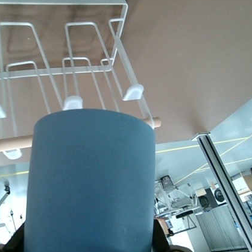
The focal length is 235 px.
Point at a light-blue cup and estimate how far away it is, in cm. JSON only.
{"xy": [91, 190], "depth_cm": 10.7}
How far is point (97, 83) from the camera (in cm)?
47.2
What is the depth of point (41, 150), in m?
0.12
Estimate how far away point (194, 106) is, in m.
0.70
